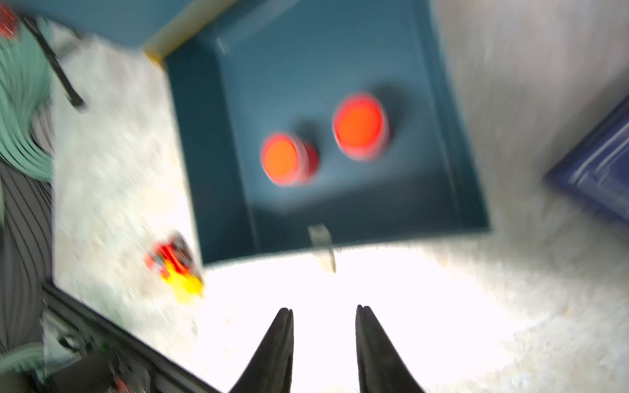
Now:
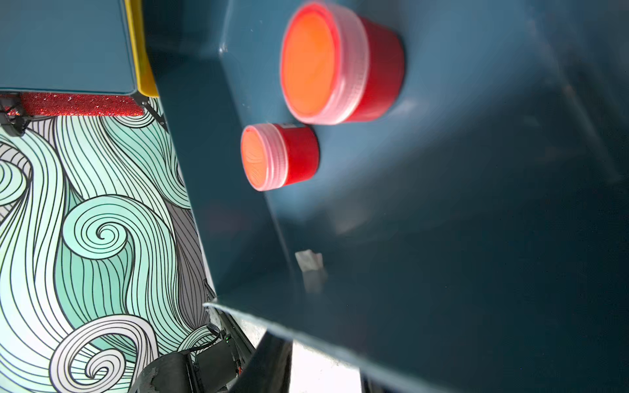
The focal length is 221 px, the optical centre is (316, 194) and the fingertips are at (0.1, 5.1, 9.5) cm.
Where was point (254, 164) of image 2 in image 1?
[278, 161]
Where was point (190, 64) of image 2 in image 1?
[201, 54]
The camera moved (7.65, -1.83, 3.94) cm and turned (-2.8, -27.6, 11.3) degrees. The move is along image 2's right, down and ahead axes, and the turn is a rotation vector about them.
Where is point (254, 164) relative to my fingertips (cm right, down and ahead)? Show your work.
In image 1: (278, 161)
Lens distortion: small
Without the rotation = (278, 161) rotated by (2.8, 27.6, -11.3) degrees = (379, 146)
Parallax in x = 379 − 254 = 125 px
Pixels from centre = 379 − 316 = 63 px
Depth = (focal length × move right − pixels from centre × move ahead) ÷ parallax = (221 × 7.65 − 63 × 3.94) ÷ 125 = (1690.65 − 248.22) ÷ 125 = 1442.43 ÷ 125 = 11.5 cm
Right of the camera = (x − centre x) × depth ÷ focal length = (254 − 316) × 11.5 ÷ 221 = -3.2 cm
Down from the camera = (y − centre y) × depth ÷ focal length = (164 − 194) × 11.5 ÷ 221 = -1.6 cm
Offset = (right, down, depth) − fingertips = (-3.2, -1.6, 11.5) − (0.1, 5.1, 9.5) = (-3.3, -6.7, 2.0) cm
Would the fingertips close on that exact spot? no
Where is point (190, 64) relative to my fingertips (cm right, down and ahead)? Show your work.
In image 1: (201, 54)
Lens distortion: small
Without the rotation = (201, 54) rotated by (2.8, 27.6, -11.3) degrees = (292, 72)
Parallax in x = 292 − 190 = 102 px
Pixels from centre = 292 − 316 = -24 px
Depth = (focal length × move right − pixels from centre × move ahead) ÷ parallax = (221 × 7.65 − (-24) × 3.94) ÷ 102 = (1690.65 − (-94.56)) ÷ 102 = 1785.21 ÷ 102 = 17.5 cm
Right of the camera ≈ -10.1 cm
Down from the camera ≈ -9.7 cm
Offset = (right, down, depth) − fingertips = (-10.1, -9.7, 17.5) − (0.1, 5.1, 9.5) = (-10.2, -14.8, 8.0) cm
Would the fingertips close on that exact spot? no
